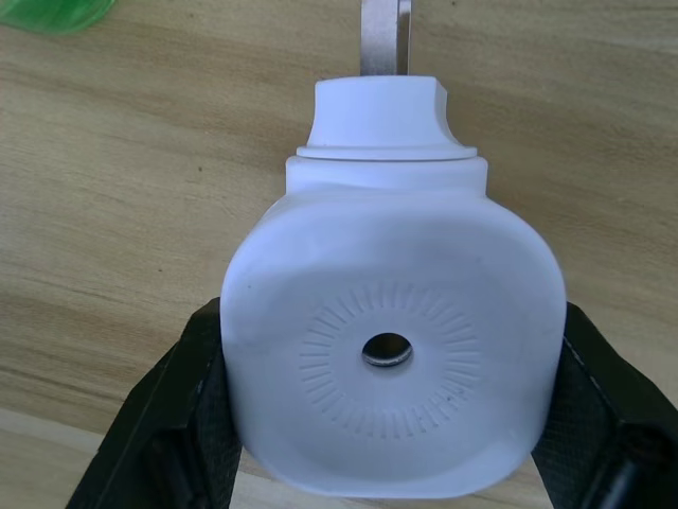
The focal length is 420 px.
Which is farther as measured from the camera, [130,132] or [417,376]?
[130,132]

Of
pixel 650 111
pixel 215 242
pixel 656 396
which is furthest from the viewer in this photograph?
pixel 215 242

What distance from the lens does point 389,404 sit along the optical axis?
0.07 meters

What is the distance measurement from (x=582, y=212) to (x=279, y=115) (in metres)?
0.08

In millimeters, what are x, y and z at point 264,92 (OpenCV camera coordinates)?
(-19, -40, 102)

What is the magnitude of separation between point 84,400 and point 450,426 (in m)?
0.13

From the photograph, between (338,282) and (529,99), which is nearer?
(338,282)

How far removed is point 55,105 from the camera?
11.0cm

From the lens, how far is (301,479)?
2.95 inches

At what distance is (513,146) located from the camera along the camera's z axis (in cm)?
9.9

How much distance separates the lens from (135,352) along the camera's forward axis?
13.4 centimetres

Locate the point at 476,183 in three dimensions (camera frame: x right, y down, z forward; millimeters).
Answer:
(23, -12, 70)

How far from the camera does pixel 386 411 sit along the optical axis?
74 millimetres

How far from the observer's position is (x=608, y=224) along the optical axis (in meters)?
0.10

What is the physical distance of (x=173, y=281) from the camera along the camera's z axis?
0.12 metres

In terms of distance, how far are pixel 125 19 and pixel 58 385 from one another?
12.1 centimetres

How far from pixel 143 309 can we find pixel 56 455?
0.270 feet

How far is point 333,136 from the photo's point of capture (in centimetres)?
7.1

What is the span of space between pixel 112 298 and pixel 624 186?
14.6cm

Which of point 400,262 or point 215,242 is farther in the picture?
point 215,242

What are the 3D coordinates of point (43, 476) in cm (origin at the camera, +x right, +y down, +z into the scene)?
(-11.6, 8.7, 16.0)

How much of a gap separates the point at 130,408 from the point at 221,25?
87mm

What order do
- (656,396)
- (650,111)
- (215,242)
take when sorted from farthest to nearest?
(215,242) → (650,111) → (656,396)
